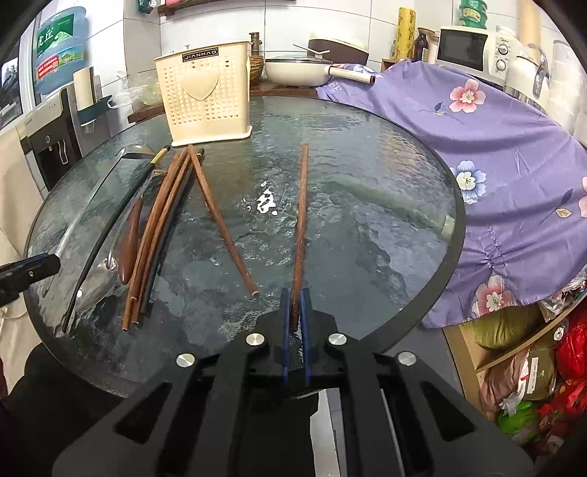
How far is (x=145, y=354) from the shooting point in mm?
101

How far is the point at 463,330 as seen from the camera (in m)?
0.649

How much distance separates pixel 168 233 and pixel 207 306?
84 millimetres

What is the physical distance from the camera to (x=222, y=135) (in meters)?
0.318

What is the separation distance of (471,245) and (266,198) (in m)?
0.603

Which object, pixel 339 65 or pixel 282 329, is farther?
pixel 339 65

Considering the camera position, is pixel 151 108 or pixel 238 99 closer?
pixel 238 99

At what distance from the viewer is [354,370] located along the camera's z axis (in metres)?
0.062

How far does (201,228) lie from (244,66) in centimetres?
23.9

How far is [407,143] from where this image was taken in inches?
13.98

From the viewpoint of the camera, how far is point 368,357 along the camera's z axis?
0.068 m

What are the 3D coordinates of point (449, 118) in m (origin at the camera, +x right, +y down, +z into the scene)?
(0.526, -0.398, 0.546)

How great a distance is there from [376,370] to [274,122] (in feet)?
1.404

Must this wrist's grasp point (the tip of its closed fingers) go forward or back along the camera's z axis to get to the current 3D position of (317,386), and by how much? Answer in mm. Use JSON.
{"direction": "back", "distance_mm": 62}

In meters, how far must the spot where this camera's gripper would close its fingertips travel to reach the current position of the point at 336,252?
0.054

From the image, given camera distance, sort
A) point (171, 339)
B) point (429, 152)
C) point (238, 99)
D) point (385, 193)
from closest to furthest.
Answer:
1. point (171, 339)
2. point (385, 193)
3. point (238, 99)
4. point (429, 152)

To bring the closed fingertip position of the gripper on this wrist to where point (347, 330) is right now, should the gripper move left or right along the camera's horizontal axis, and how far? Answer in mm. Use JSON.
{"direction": "right", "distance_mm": 31}

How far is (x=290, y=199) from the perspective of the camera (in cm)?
21.0

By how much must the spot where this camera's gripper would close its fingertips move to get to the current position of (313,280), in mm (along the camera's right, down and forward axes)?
(12, -8, 19)

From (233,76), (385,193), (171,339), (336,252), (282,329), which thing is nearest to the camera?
(282,329)

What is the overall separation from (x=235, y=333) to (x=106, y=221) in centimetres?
20.0

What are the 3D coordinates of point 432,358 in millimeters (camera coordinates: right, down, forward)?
(559, 489, 679)

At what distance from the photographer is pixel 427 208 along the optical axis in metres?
0.211

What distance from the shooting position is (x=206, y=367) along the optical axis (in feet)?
0.221

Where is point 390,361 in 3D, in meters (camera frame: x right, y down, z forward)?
(0.036, 0.046, 0.068)

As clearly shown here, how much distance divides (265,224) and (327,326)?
111 millimetres

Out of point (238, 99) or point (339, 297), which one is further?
point (238, 99)
